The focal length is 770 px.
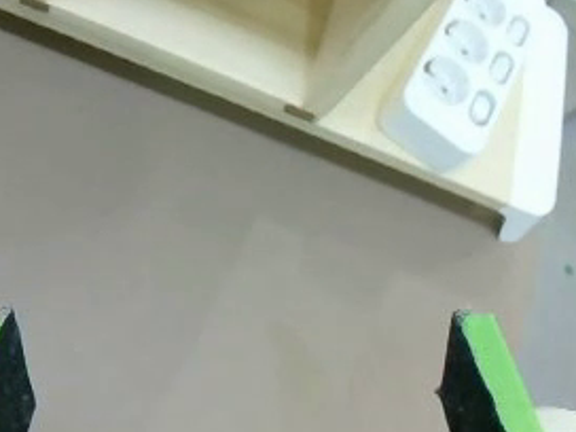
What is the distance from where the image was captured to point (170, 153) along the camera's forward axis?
53.4 centimetres

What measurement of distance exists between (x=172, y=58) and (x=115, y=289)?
0.156 m

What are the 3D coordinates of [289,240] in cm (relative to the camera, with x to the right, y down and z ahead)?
(0.1, 1.8, 54.7)

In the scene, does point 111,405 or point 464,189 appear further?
point 464,189

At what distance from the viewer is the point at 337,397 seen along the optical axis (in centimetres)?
52.8

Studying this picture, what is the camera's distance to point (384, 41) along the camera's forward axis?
1.369 feet

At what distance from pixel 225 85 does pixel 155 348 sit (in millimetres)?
180

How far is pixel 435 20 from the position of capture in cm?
56.0

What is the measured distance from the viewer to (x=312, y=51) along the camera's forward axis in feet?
1.696

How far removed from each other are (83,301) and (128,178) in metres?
0.091

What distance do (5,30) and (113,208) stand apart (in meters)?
0.154

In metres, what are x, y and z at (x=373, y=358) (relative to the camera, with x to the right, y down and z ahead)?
(0.062, 0.103, 0.544)

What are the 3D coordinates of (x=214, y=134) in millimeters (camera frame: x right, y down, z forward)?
(-52, -59, 550)

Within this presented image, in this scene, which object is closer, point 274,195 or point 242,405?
point 242,405

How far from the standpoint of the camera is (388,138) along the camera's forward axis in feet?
1.762

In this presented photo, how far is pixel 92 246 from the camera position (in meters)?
0.498

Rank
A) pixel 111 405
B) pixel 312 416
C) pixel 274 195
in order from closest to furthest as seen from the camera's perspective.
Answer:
pixel 111 405
pixel 312 416
pixel 274 195

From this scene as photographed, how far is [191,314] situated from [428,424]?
19.2 cm

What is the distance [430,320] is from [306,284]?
0.336 feet

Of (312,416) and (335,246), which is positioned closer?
(312,416)

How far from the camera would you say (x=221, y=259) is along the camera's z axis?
0.527 meters

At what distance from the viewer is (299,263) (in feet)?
1.788

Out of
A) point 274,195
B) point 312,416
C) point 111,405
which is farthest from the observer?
point 274,195
